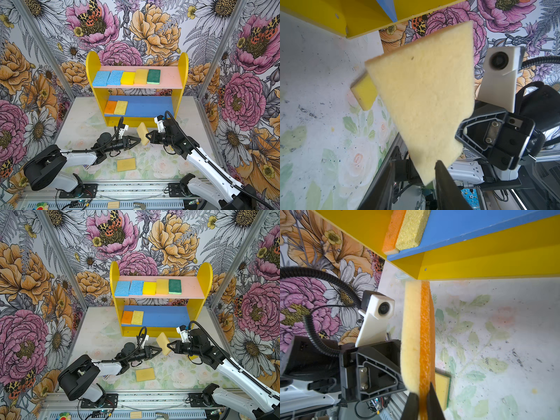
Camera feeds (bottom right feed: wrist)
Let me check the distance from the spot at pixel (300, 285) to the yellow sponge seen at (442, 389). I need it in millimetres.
approximately 698 mm
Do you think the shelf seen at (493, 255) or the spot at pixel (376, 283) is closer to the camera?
the shelf seen at (493, 255)
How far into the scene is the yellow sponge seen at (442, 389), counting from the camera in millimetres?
approximately 275 mm
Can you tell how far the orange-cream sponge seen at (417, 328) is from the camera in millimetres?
approximately 78 mm
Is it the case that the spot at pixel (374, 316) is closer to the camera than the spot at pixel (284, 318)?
yes
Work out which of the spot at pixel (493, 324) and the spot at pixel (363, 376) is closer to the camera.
the spot at pixel (363, 376)
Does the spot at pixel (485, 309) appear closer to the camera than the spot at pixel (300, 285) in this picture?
yes
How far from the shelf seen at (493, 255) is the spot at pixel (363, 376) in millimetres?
approximately 341 mm
